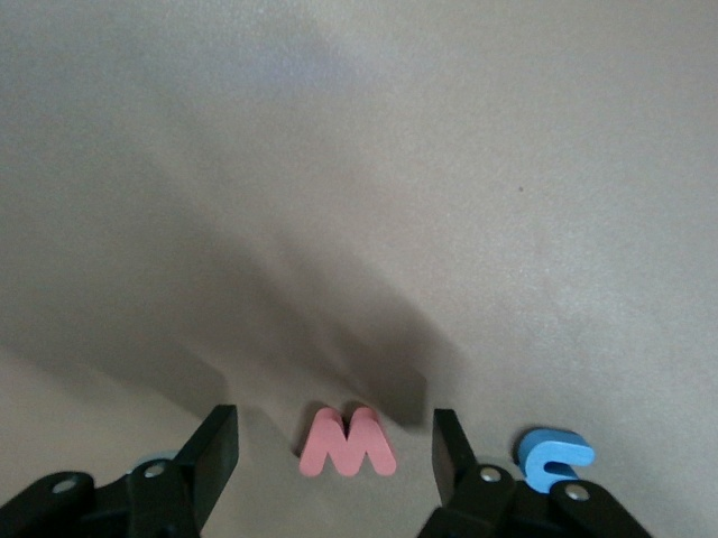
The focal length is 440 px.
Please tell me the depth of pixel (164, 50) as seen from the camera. 5.3 inches
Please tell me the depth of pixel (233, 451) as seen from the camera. 6.0 inches
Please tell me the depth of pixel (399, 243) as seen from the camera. 5.8 inches
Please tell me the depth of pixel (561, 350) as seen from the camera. 6.1 inches
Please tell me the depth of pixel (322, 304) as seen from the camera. 6.0 inches
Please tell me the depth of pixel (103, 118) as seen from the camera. 5.5 inches
